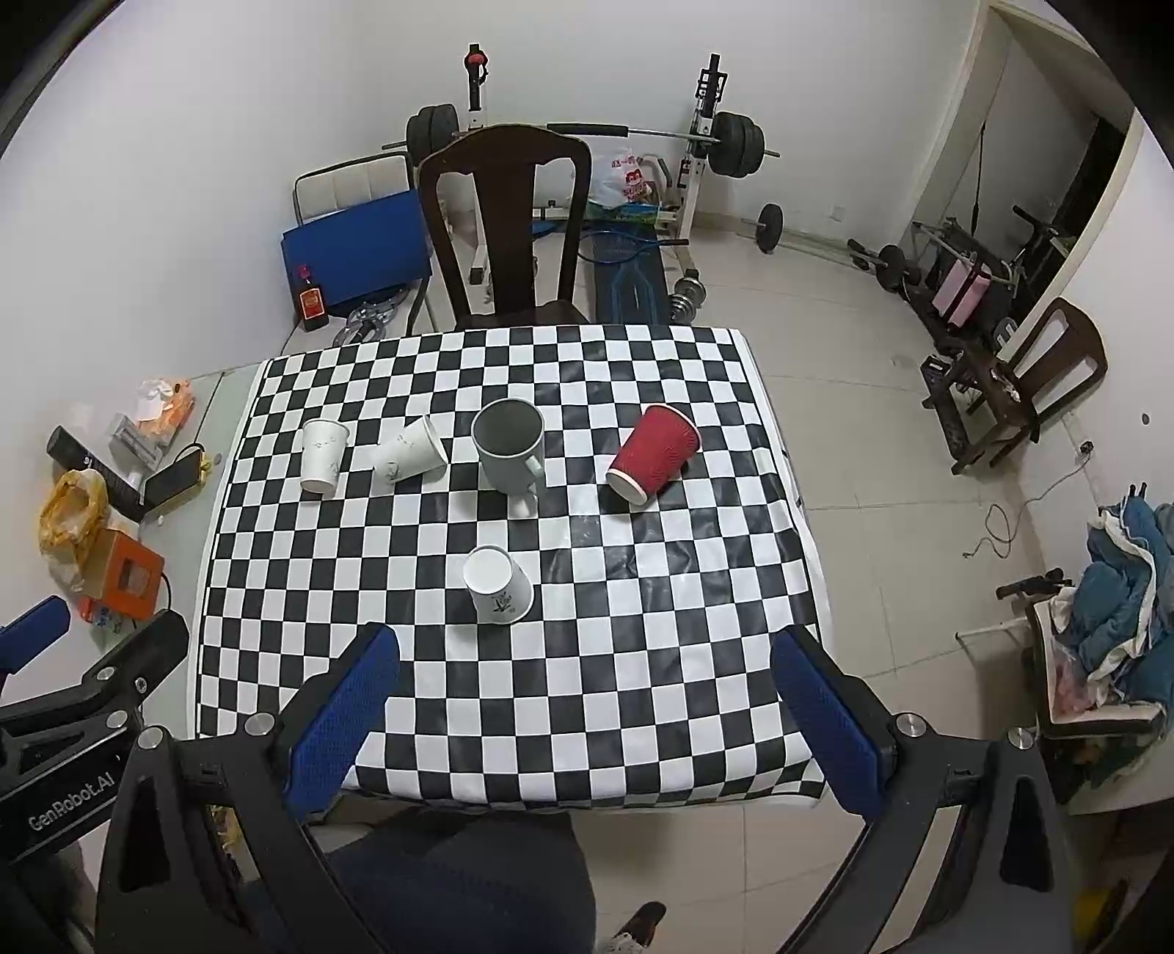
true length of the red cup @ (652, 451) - 130 millimetres
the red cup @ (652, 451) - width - 82 millimetres
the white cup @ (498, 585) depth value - 446 millimetres
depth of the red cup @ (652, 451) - 549 millimetres
